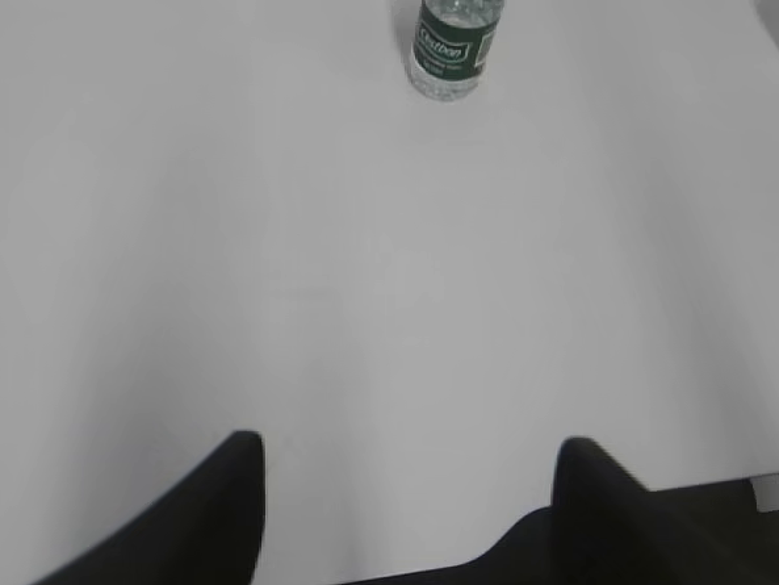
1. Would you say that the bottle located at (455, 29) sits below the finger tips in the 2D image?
No.
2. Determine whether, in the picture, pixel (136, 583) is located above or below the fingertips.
In the picture, pixel (136, 583) is below the fingertips.
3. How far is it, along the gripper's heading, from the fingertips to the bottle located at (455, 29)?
0.378 metres from the fingertips.
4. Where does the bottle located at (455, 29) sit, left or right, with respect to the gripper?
Looks like right.
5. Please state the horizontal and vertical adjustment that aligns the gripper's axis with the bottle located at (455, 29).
Move 0.030 metres to the right and 0.082 metres up.
